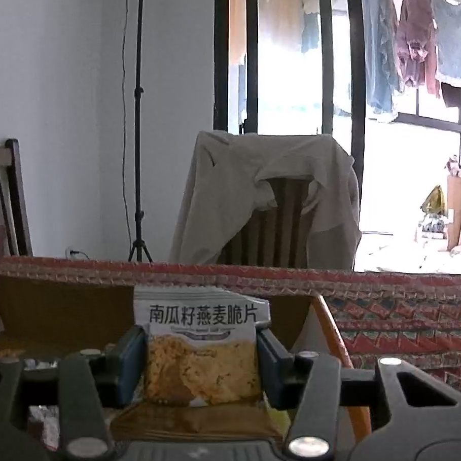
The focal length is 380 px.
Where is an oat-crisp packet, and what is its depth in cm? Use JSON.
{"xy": [203, 356], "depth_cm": 12.4}
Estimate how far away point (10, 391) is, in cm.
7.1
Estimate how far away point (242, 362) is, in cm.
12.2
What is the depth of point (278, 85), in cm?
185.7
